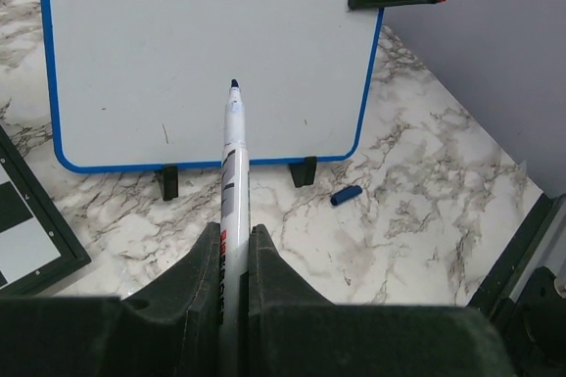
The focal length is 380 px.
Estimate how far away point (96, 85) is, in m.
0.298
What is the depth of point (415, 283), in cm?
41.3
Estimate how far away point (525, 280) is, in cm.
48.3
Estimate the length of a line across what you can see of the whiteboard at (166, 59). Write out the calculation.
Physical size ≈ 30.1 cm
Edges: (47, 59), (373, 59)
Apparent size = 373 - 47 = 326 px
